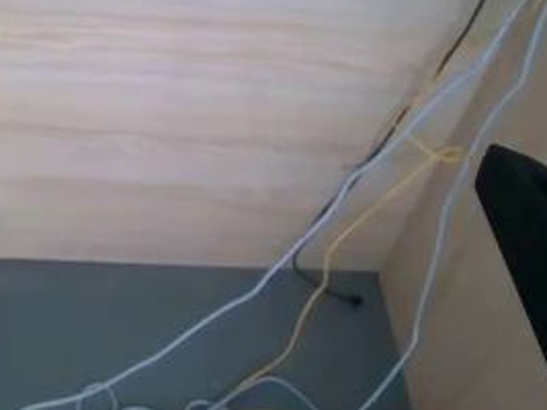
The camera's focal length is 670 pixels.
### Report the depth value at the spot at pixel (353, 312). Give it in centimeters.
121.6 cm

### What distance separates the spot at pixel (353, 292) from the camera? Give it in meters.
1.241 m

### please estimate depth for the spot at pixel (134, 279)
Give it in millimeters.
1162 mm

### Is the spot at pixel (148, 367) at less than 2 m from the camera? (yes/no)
yes

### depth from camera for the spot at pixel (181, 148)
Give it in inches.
39.6 in

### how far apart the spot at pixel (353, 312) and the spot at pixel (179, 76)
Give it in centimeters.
52.9 cm

